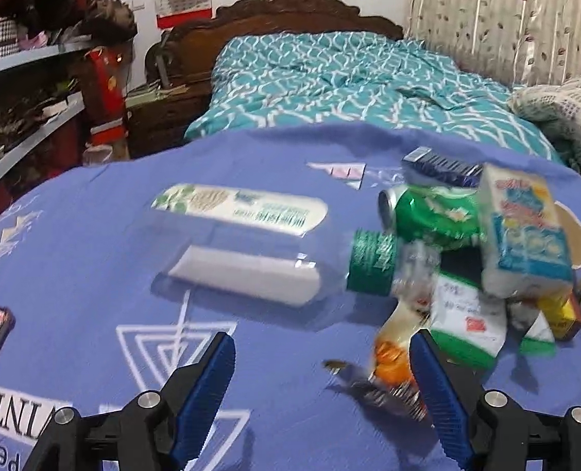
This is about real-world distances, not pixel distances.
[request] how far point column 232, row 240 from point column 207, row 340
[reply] approx 6.6 cm
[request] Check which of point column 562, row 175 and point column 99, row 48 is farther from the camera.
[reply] Point column 99, row 48.
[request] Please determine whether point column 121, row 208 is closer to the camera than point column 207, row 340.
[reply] No.
